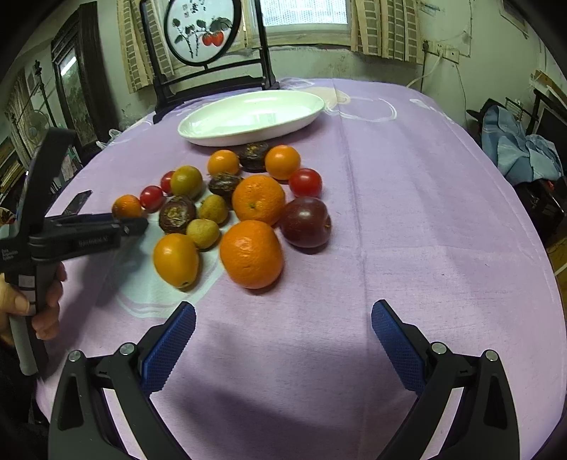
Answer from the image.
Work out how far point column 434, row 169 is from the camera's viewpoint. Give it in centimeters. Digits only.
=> 21.3
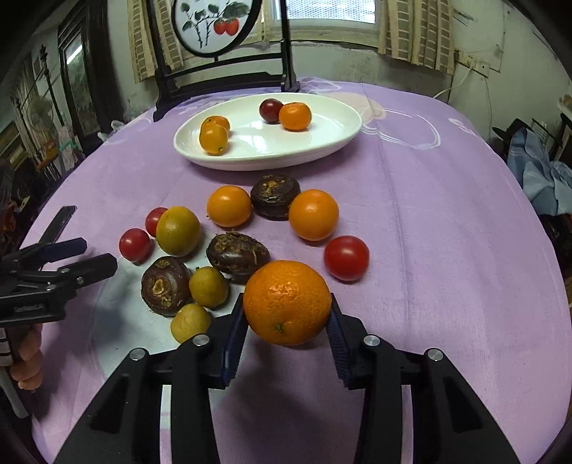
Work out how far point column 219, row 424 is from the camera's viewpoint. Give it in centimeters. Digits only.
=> 9.1
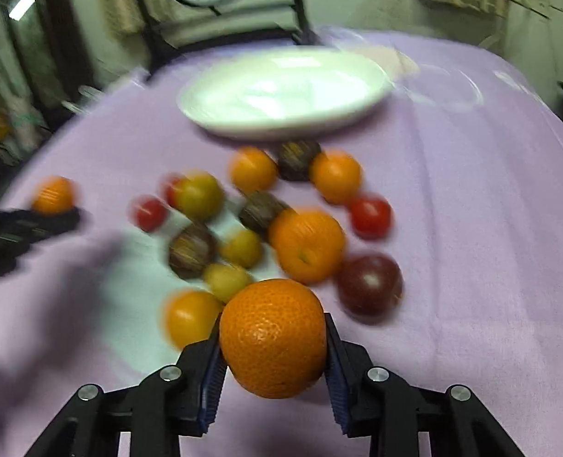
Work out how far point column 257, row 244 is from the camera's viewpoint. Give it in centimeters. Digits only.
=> 17.7
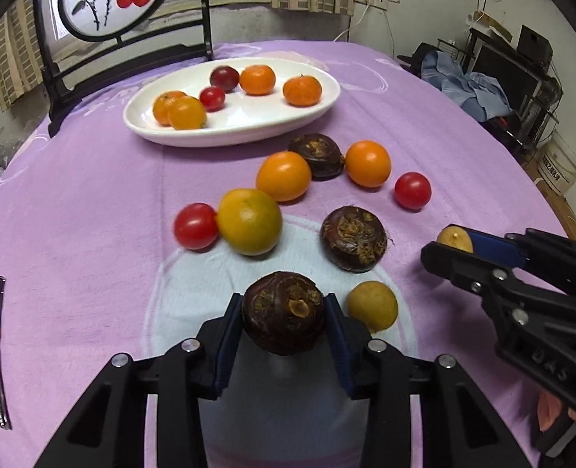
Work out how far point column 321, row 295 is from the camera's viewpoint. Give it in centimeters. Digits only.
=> 11.5
